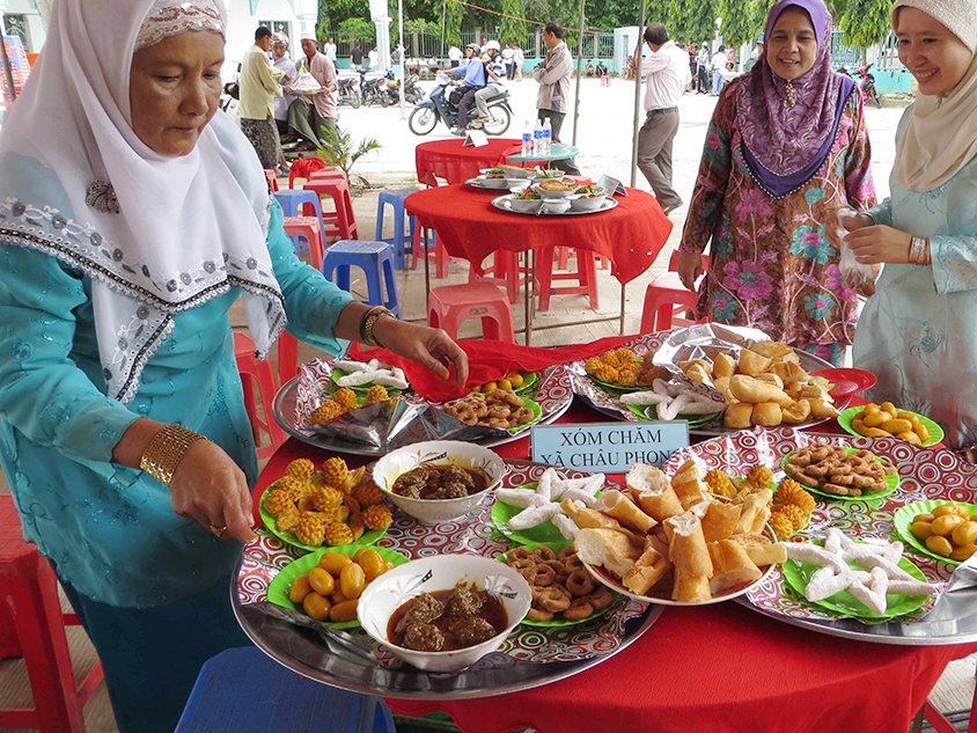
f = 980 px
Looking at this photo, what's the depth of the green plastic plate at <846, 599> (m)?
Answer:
1.040 metres
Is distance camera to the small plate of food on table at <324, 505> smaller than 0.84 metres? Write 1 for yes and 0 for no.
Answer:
0
